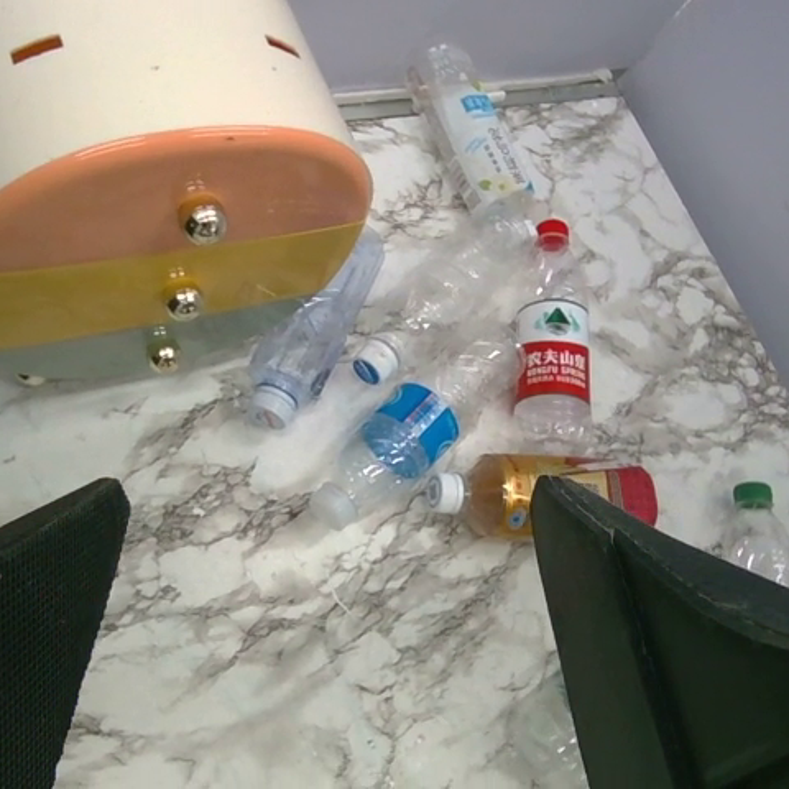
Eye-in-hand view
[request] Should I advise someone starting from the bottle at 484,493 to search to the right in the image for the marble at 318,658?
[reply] no
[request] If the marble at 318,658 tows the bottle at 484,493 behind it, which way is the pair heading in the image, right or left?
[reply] left
